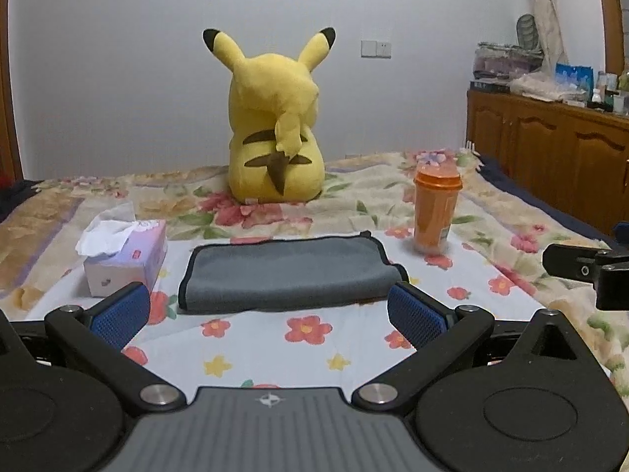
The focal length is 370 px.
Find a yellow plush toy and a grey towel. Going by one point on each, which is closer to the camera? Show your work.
Yellow plush toy: pixel (274, 154), depth ≈ 79.8 cm
Grey towel: pixel (324, 271), depth ≈ 50.1 cm
Depths: 50.1 < 79.8
Closer: grey towel
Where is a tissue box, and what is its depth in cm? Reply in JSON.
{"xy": [139, 260], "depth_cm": 45.4}
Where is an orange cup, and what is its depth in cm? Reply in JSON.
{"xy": [437, 184], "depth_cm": 52.5}
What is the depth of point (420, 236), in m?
0.570
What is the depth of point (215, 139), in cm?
181.0
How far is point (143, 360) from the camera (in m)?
0.348
